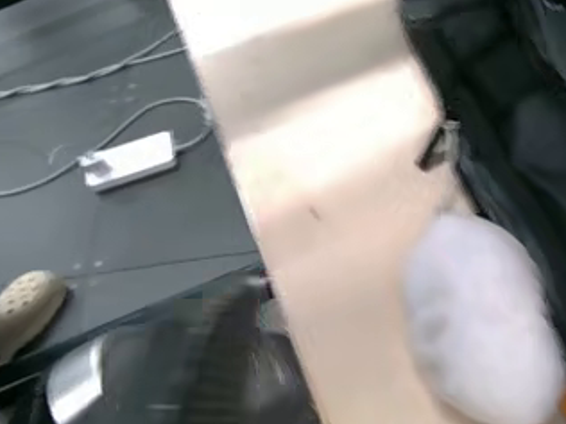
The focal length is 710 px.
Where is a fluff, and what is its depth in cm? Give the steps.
Location: (488, 353)
Edges: (410, 345), (545, 303)
Size in pixels = √((545 − 410)² + (345 − 303)²) = 141 px
Actual size ≈ 5.4 cm
Depth = focal length × actual size ÷ size in pixels = 710 × 5.4 ÷ 141 = 27.2 cm
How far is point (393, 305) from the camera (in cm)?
29.3
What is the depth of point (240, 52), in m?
0.41
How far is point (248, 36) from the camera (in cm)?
41.4
